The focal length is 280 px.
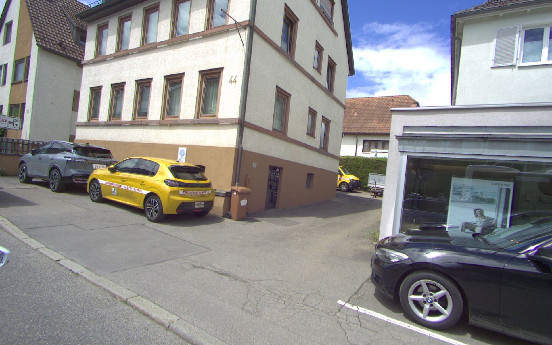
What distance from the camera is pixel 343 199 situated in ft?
53.7

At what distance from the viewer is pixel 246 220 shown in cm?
839

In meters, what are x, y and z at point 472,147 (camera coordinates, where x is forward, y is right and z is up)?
(4.87, 3.36, 0.54)

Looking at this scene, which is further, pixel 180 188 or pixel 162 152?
pixel 162 152

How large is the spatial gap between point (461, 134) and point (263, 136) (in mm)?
5848

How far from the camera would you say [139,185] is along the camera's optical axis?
6939 millimetres

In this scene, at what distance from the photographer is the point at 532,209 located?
8078 mm

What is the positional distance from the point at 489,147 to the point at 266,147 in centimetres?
650

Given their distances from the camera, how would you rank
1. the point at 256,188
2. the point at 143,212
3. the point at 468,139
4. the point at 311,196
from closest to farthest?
the point at 468,139 < the point at 143,212 < the point at 256,188 < the point at 311,196

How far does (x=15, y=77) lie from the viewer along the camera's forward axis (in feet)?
62.6

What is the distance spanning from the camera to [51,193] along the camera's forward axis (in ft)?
28.9

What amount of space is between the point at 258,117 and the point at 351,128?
2185 centimetres

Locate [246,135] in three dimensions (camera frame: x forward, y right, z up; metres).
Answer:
(8.95, -0.96, 1.35)

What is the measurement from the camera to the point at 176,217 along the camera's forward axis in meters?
7.57

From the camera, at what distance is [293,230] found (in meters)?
7.78

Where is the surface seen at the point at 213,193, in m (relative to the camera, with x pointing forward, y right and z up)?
(7.74, -1.74, -0.34)

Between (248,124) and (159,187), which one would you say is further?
(248,124)

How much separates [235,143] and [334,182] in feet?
28.1

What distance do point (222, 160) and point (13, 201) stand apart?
532 cm

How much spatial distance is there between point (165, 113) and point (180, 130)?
1236 mm

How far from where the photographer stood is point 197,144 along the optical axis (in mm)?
9428

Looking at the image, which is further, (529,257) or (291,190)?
(291,190)

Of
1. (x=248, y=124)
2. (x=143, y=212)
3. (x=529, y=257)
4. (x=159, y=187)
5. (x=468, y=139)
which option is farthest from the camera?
(x=248, y=124)
